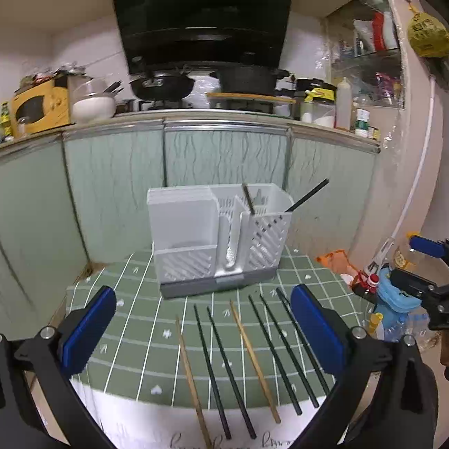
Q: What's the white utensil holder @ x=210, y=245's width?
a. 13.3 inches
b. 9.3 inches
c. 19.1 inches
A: b
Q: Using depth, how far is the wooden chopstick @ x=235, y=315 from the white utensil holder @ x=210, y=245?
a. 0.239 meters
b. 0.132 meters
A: b
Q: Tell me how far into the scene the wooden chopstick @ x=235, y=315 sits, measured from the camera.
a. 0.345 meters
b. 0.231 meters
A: a
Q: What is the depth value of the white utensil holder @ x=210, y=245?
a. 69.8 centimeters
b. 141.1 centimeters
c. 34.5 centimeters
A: c
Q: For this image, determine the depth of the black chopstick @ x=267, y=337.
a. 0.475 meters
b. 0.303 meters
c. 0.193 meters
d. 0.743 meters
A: b
